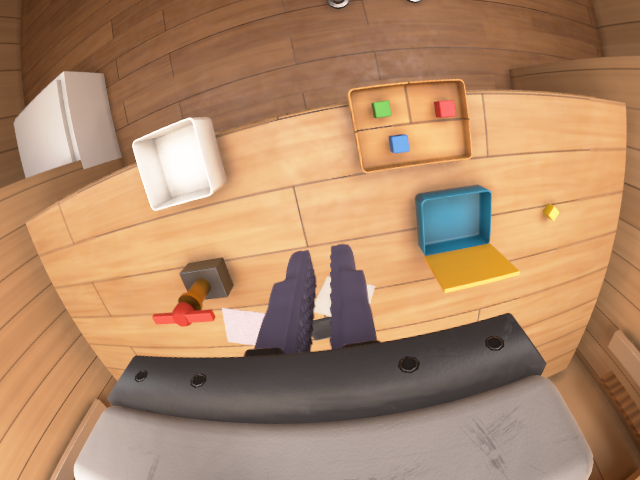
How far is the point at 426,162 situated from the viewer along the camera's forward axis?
0.435 metres

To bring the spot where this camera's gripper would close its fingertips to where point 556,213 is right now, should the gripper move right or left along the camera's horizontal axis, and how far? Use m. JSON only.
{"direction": "right", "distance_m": 0.511}

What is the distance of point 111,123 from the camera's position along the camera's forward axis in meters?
1.095

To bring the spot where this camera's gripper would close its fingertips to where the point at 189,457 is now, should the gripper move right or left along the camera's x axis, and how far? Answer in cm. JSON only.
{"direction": "left", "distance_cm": 2.7}

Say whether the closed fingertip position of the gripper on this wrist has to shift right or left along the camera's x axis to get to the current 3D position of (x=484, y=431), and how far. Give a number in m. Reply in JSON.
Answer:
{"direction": "right", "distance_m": 0.026}

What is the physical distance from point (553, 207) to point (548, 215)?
0.021 meters

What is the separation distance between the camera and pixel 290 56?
100.7 centimetres

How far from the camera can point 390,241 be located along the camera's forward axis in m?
0.524

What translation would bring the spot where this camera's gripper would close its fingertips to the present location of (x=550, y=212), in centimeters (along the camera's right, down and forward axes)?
(49.1, -7.2, 30.5)

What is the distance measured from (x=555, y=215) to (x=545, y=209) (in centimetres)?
2.7

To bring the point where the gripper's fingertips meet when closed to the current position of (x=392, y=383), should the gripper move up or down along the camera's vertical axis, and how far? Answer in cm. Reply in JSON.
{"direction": "down", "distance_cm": 1.6}

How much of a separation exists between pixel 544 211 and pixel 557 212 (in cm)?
3.2

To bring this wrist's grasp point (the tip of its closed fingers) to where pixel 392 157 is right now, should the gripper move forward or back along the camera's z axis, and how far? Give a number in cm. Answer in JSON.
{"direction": "forward", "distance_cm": 30.4}

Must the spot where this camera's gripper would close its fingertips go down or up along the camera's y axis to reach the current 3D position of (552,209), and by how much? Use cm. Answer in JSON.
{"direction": "up", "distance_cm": 7.8}

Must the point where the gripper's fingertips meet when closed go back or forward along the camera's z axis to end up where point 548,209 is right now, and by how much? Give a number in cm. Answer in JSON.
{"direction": "forward", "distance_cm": 31.3}

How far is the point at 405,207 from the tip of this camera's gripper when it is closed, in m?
0.384

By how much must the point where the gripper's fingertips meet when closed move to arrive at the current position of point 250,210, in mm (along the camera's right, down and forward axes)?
(-130, -67, 355)

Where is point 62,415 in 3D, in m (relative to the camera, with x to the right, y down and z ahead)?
(-0.934, 0.637, 0.562)

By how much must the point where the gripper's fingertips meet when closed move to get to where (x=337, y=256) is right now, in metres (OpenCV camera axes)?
(0.007, -0.005, -0.017)

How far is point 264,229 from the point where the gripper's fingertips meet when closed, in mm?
386
